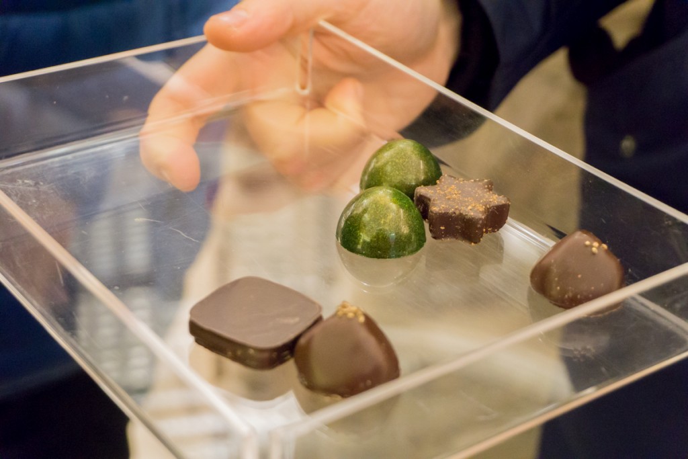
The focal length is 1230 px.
What's the actual width across the chocolate with gold leaf at pixel <345, 354>?
It measures about 0.026 m.

Check which of the green glossy dome chocolate at pixel <381, 224> and the chocolate with gold leaf at pixel <345, 354> is farther from the camera.
The green glossy dome chocolate is the farther one.

I need the length of the dark chocolate truffle at pixel <253, 322>.
About 0.037 m.

